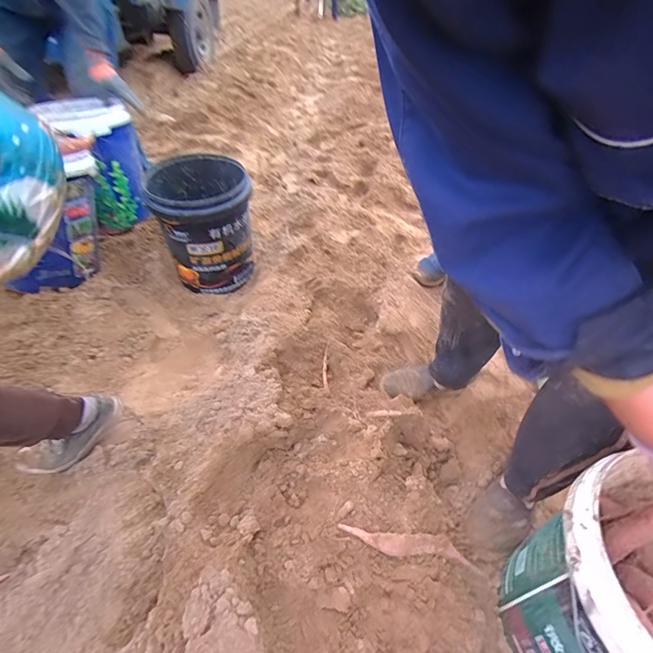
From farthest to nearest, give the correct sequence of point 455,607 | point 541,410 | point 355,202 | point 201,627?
point 355,202, point 541,410, point 455,607, point 201,627

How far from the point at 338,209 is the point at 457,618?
131.7cm

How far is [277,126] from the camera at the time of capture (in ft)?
7.582

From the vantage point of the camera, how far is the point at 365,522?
0.686 meters

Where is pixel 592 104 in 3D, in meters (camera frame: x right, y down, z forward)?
(0.118, -0.099, 0.169)

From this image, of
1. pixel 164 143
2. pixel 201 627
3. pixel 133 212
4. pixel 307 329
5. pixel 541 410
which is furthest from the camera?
pixel 164 143

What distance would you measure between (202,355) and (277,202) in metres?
0.892

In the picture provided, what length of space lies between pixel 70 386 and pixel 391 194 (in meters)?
1.404

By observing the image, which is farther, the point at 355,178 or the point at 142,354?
the point at 355,178

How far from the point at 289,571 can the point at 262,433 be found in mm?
238

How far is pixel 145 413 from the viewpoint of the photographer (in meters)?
0.888

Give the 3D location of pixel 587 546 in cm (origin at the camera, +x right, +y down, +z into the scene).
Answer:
(30.3, 25.5, 44.0)

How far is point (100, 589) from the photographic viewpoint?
2.099ft

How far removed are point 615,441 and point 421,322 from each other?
617mm

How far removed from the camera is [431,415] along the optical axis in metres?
0.938

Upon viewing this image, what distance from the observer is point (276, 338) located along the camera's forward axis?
94.6 centimetres

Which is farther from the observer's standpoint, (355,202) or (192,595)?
(355,202)

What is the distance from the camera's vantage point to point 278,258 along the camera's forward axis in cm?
118.4

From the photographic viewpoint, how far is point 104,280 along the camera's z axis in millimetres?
1116

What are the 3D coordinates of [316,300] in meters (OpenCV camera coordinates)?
(-0.030, -0.078, 1.116)

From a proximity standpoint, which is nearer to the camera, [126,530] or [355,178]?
[126,530]

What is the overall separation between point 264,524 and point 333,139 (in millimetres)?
1964

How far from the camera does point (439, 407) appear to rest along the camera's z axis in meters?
0.955
